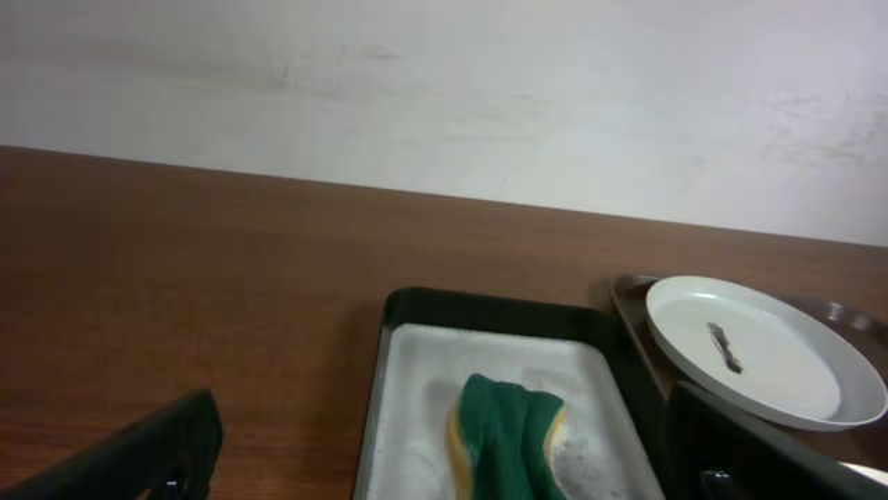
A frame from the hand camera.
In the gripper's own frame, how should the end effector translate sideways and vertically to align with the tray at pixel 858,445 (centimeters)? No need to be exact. right 31 cm; down 21 cm
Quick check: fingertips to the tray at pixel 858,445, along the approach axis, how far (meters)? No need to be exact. 0.17 m
